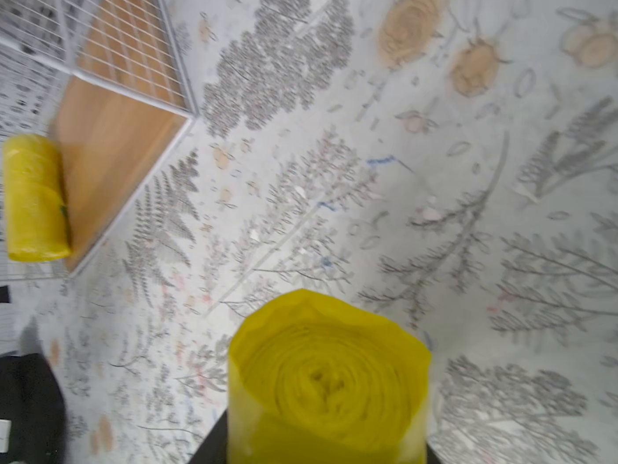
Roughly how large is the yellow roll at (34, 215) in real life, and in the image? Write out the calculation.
True size: about 14.4 cm
Edges: (26, 134), (39, 261)
Apparent size = sqrt((39 - 26)^2 + (261 - 134)^2) = 128 px
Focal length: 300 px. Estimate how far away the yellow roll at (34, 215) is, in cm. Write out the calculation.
Depth = focal length * true size / apparent size = 300 * 14.4 / 128 = 33.8 cm
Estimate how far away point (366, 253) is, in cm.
15.3
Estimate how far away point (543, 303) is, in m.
0.11
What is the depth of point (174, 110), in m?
0.21
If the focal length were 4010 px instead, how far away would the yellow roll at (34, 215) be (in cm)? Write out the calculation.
Depth = focal length * true size / apparent size = 4010 * 14.4 / 128 = 451.1 cm
